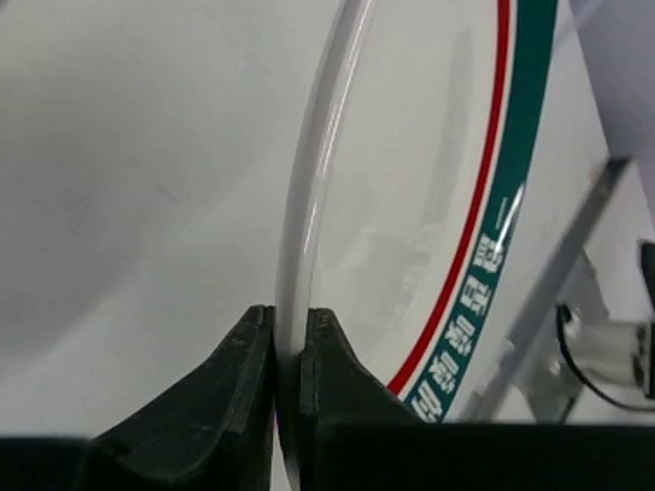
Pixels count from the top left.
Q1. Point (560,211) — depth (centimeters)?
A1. 71.3

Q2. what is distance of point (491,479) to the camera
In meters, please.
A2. 0.033

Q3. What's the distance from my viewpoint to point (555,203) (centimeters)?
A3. 70.5

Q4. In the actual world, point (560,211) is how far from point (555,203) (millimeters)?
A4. 14

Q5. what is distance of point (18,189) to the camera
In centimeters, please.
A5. 29.5

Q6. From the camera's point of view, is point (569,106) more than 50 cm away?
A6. yes

